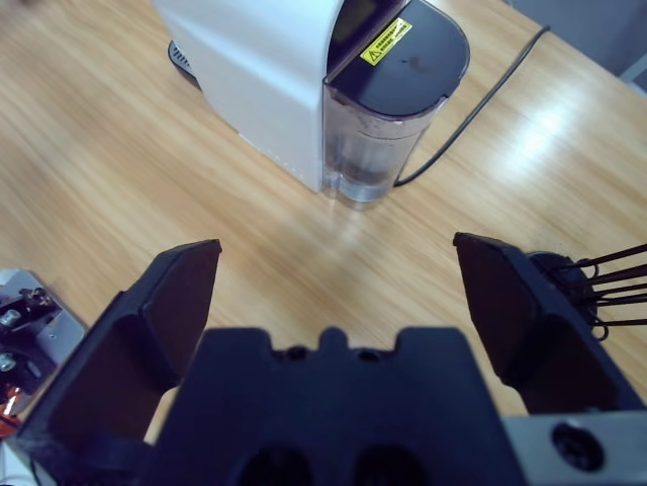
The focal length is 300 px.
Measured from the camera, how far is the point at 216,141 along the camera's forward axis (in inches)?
14.47

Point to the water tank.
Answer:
(389, 112)

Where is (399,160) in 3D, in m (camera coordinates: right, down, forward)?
(0.058, -0.084, 0.259)

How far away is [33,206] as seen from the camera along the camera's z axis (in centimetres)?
33.8

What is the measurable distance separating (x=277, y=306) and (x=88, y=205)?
0.814 feet

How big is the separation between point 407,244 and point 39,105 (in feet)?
1.622

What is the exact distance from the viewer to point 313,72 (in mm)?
192

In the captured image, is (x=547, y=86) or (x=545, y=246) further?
(x=547, y=86)

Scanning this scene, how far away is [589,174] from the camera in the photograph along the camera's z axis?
38.1 cm

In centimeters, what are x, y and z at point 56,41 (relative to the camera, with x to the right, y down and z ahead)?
(-38.1, -29.9, 39.2)

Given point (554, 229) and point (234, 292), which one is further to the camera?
point (554, 229)

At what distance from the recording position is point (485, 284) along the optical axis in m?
0.097

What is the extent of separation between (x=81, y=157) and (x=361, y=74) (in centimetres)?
35.5

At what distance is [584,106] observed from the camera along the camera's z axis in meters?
0.404

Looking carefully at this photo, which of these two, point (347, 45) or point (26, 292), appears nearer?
point (347, 45)

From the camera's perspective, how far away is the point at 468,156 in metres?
0.379

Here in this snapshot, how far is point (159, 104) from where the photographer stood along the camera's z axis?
1.231ft

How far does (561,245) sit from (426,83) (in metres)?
0.283
